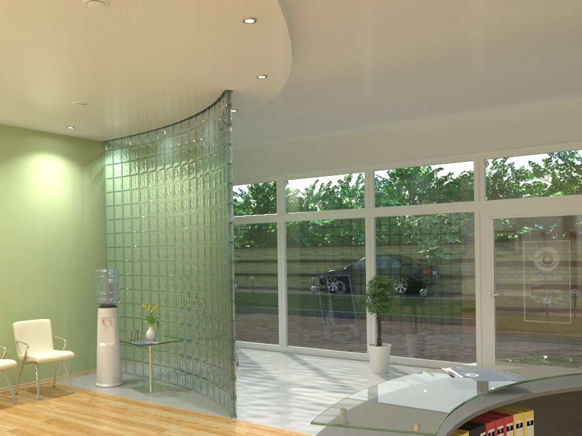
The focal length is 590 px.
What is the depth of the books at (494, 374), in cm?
262.1
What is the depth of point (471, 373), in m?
2.667
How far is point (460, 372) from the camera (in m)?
2.674
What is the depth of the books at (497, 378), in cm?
258.6
